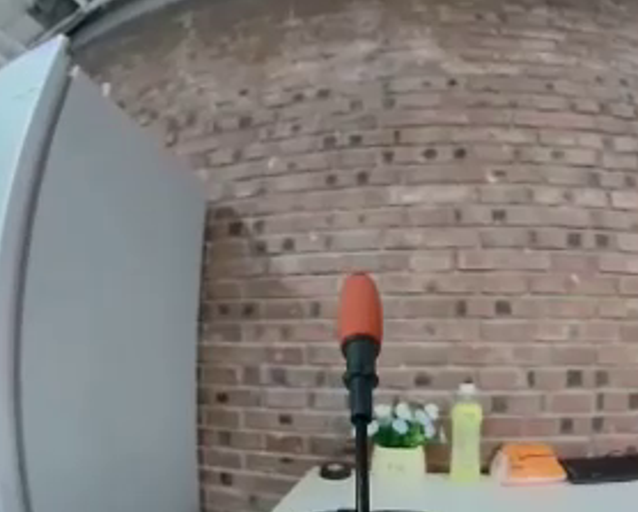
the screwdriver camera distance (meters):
0.116
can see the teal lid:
nope
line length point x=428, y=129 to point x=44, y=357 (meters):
0.979
